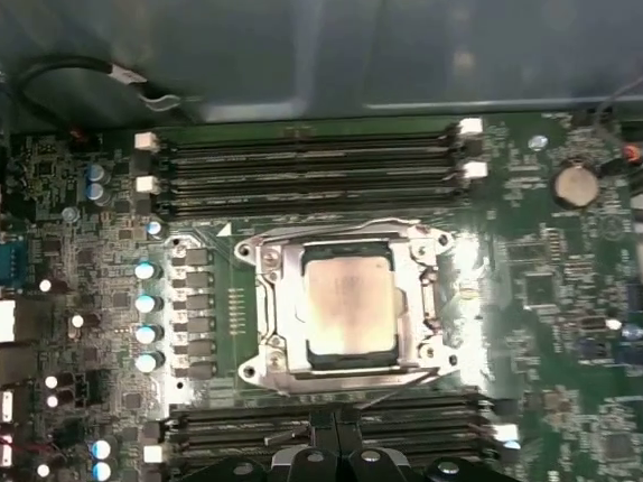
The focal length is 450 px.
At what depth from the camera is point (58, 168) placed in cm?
20.9

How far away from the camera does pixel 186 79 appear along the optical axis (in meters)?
0.182

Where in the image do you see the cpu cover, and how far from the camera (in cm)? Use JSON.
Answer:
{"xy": [271, 307], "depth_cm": 20.1}

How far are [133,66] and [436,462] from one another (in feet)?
0.558

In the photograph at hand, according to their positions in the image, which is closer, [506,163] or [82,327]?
[82,327]

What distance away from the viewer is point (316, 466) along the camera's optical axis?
10.5cm

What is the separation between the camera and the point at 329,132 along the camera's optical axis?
0.218m

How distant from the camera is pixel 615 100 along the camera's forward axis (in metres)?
0.221

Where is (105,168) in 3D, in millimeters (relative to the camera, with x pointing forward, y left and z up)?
(210, 103, 35)

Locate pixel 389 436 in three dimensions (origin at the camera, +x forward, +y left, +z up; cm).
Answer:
(19.7, -3.0, -8.8)

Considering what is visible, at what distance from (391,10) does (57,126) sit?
5.75 inches

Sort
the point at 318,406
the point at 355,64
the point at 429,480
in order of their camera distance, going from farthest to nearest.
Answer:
1. the point at 318,406
2. the point at 355,64
3. the point at 429,480

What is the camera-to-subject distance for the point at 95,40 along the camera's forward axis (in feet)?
0.502

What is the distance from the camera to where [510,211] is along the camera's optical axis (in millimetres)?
219

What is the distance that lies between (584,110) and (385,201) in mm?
112

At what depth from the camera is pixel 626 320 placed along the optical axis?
214mm

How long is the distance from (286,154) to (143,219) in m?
0.074
